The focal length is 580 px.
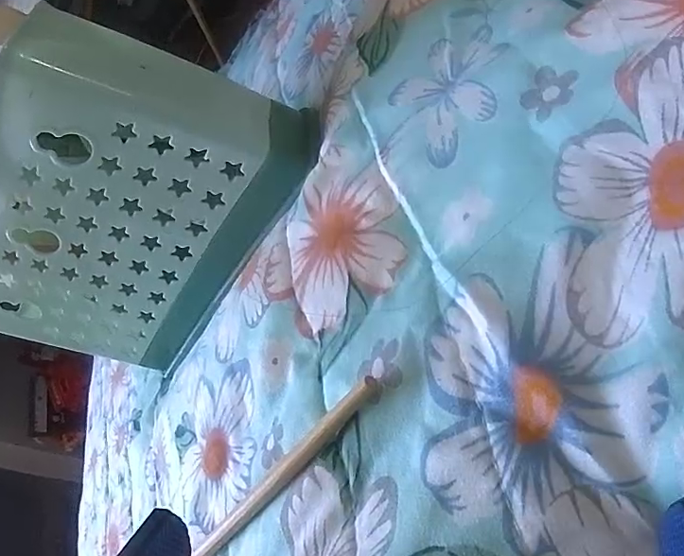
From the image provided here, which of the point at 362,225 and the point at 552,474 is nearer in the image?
the point at 552,474

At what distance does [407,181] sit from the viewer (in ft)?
0.597

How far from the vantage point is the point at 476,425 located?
131 mm

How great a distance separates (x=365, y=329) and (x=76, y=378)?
93.7 centimetres

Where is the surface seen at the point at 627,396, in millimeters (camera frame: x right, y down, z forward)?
(57, 23, 104)

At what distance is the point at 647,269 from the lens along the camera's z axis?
11.0 cm

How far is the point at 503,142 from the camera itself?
0.515ft

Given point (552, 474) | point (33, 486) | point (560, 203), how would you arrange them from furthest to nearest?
point (33, 486)
point (560, 203)
point (552, 474)

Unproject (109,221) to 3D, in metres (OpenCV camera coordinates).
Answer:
(-0.106, -0.028, 0.251)

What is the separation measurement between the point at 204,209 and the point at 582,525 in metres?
0.204

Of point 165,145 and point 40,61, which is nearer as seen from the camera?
point 40,61

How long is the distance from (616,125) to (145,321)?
0.258 meters

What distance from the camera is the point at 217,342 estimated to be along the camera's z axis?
0.794 ft

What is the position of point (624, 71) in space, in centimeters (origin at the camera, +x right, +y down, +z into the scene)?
(7.0, -5.5, 13.0)

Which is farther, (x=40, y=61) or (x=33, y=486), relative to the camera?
(x=33, y=486)

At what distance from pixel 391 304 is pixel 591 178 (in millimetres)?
69

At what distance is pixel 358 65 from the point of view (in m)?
0.223

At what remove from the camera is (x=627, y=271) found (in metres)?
0.114

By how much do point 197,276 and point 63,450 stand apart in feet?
2.750

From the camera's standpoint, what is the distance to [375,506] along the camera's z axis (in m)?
0.148

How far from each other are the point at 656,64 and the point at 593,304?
64 mm

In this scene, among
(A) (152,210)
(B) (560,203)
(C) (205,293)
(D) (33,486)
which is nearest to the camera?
(B) (560,203)

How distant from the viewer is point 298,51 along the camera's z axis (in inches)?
11.81
